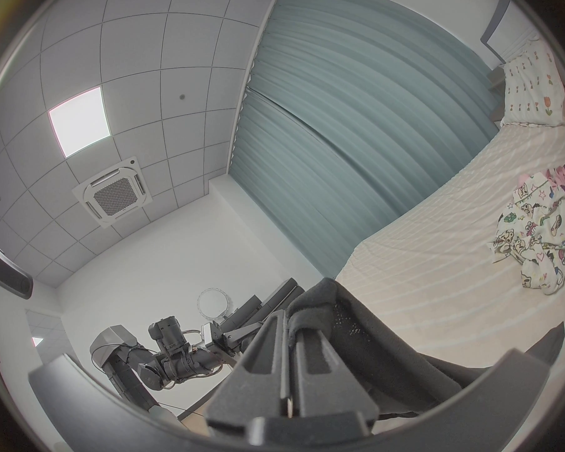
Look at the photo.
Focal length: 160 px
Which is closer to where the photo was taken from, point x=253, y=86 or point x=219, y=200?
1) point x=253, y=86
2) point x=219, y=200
1)
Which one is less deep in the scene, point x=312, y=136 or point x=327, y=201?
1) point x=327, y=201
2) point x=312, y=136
2)
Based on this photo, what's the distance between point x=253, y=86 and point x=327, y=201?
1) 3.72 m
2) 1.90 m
2)
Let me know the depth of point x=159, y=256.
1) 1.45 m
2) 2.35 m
2)
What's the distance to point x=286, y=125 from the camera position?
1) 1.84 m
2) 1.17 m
1)
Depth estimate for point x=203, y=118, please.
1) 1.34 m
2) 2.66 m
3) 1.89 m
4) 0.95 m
3)
